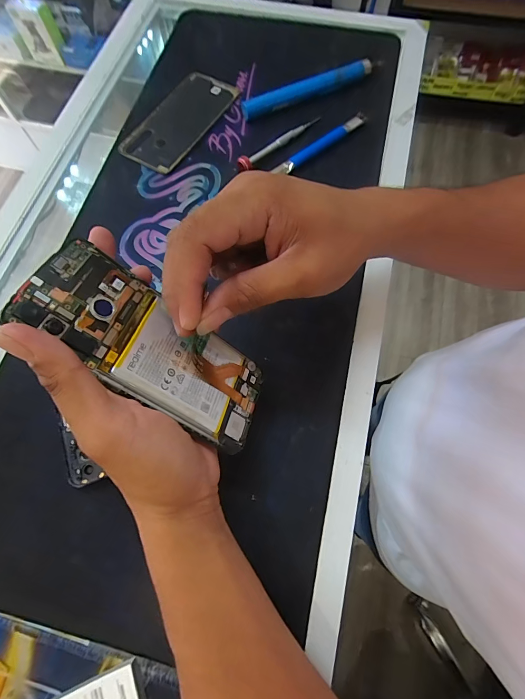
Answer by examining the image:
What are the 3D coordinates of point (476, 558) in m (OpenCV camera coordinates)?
(0.122, 0.120, 0.197)

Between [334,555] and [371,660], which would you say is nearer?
[334,555]

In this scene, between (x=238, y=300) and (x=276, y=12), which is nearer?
(x=238, y=300)

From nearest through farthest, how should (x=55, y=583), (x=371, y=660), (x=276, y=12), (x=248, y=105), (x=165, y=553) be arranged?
(x=165, y=553) → (x=55, y=583) → (x=248, y=105) → (x=276, y=12) → (x=371, y=660)

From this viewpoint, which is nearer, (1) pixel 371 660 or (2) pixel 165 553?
(2) pixel 165 553

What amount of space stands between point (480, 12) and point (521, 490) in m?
2.30

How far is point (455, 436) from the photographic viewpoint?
248 mm

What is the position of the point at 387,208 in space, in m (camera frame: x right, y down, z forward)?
(0.079, -0.089, 0.217)

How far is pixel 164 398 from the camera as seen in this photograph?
20.3 centimetres

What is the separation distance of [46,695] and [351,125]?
56.1 centimetres

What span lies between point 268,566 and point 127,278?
216 mm

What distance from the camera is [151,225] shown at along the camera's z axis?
0.36 meters

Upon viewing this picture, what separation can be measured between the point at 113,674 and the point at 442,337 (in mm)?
1353

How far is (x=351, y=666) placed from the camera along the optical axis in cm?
101.0

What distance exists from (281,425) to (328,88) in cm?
40.2

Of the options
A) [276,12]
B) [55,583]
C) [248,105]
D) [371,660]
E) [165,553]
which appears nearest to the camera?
[165,553]

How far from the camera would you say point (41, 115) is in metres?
1.63

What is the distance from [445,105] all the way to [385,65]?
1.88 meters

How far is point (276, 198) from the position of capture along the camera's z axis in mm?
178

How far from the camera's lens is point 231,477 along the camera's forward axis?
0.873 ft

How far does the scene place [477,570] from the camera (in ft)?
0.64

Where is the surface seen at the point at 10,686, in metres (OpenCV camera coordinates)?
(-0.164, 0.219, 0.224)

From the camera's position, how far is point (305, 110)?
1.355 feet
